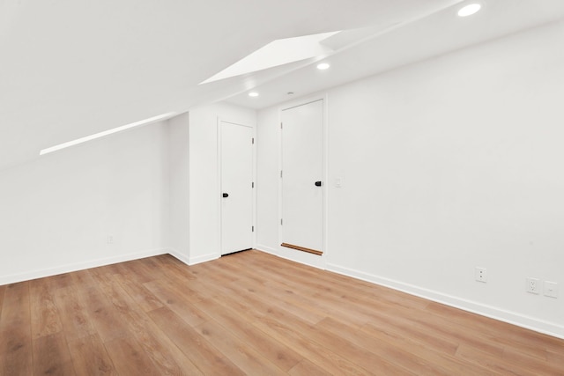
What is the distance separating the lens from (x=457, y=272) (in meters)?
2.33

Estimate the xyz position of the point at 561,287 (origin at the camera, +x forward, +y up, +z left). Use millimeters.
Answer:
(1892, -737, -2071)

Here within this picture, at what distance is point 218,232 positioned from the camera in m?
3.76

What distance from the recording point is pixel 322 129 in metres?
3.31

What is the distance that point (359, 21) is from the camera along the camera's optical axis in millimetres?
1005

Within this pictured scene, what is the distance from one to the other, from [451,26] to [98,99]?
2.40 metres

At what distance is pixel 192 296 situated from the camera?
2533mm

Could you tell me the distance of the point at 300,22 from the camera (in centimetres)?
77

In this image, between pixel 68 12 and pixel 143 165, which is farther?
pixel 143 165

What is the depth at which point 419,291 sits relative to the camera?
8.32 feet

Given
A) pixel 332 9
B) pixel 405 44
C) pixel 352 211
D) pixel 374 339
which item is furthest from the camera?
pixel 352 211

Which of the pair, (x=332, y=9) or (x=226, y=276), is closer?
(x=332, y=9)

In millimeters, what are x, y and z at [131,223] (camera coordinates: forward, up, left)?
(3648, -503, 2145)

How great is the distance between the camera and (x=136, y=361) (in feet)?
5.34

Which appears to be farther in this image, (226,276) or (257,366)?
(226,276)

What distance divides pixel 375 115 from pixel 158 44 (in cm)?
263

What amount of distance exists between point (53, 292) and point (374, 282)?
338 centimetres

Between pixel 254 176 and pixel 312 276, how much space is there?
1.89m

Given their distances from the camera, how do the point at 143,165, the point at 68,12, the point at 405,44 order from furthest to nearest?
1. the point at 143,165
2. the point at 405,44
3. the point at 68,12

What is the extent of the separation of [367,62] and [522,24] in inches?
45.1

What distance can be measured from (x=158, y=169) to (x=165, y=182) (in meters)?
0.22

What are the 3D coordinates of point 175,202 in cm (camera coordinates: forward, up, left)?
(379, -22, 157)

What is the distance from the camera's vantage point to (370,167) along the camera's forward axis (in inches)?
114
